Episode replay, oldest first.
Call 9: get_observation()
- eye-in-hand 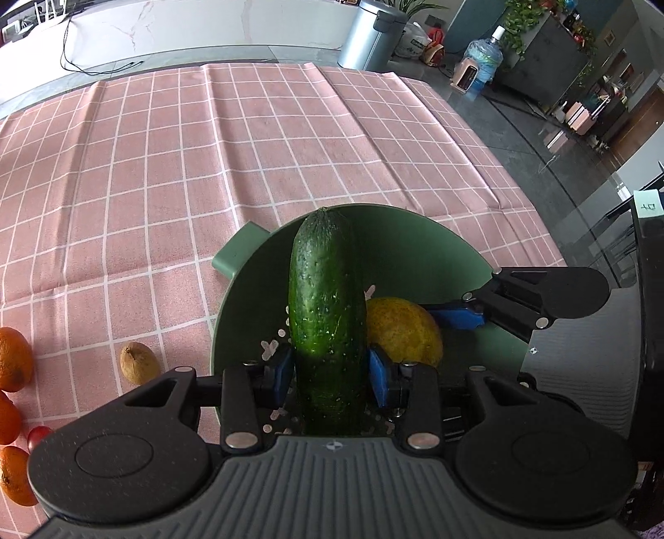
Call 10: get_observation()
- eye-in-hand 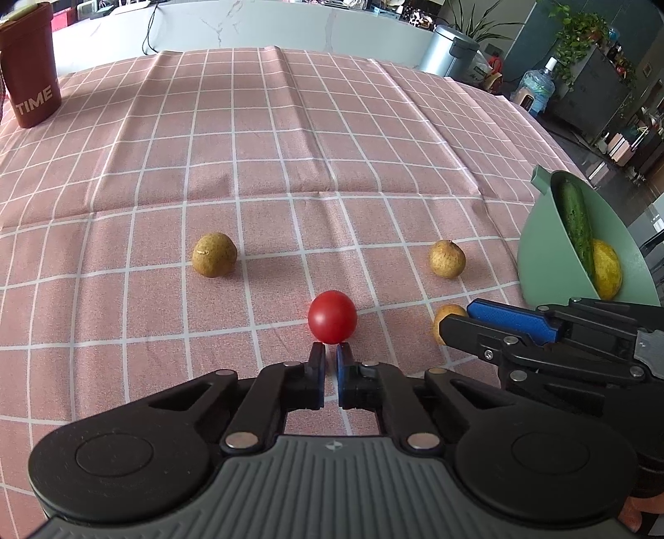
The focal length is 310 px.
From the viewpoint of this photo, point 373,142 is 28.7 cm away.
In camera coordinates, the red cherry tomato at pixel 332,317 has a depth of 15.7 cm.
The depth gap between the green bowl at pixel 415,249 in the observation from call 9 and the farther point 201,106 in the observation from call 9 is 9.5 cm.
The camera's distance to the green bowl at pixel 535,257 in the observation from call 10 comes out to 19.8 cm.
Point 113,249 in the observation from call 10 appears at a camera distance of 16.5 cm.
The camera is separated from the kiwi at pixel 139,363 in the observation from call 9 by 15.6 cm.
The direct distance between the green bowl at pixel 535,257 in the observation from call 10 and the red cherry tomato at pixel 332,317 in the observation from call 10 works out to 16.2 cm.
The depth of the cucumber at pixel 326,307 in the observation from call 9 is 12.6 cm.
